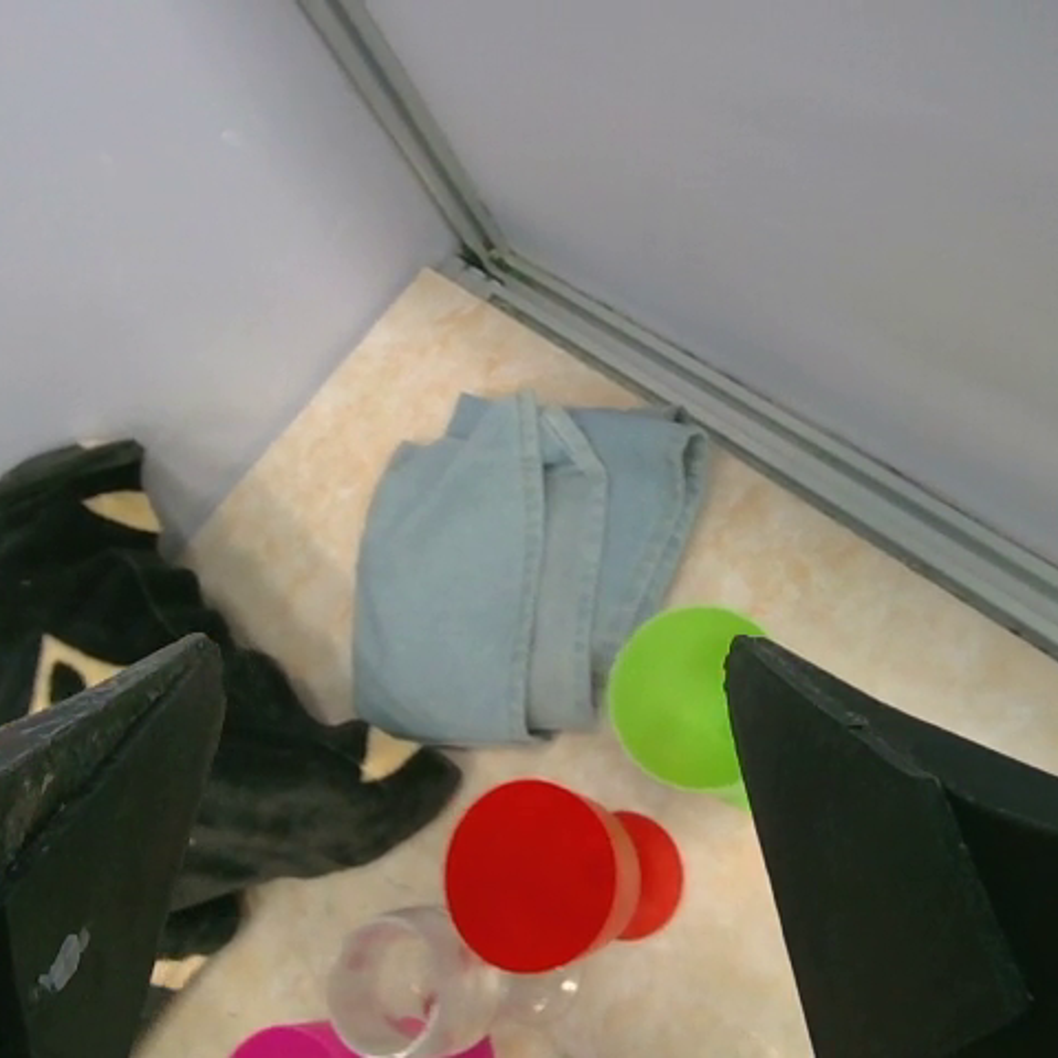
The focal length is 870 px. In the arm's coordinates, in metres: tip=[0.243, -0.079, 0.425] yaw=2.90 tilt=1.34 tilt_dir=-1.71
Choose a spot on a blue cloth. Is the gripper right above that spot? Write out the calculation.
Blue cloth: at (527, 534)
Where the gripper would land: (785, 858)
Gap right in the picture ≈ -0.138 m
Gap up in the picture ≈ 0.211 m
Picture right, in the arm's axes = (cos(yaw), sin(yaw)) = (cos(2.90), sin(2.90)) = (-0.971, 0.239)
Picture up, in the arm's axes = (-sin(yaw), cos(yaw)) = (-0.239, -0.971)
Move = gap right · picture right + gap up · picture up = -0.138 · (-0.971, 0.239) + 0.211 · (-0.239, -0.971) = (0.084, -0.238) m
Goal = tip + move = (0.243, -0.079) + (0.084, -0.238) = (0.327, -0.317) m
Length of the move = √(0.084² + (-0.238)²) = 0.252 m
Lined up (within 0.02 m)? 0.252 ≥ 0.02, so no
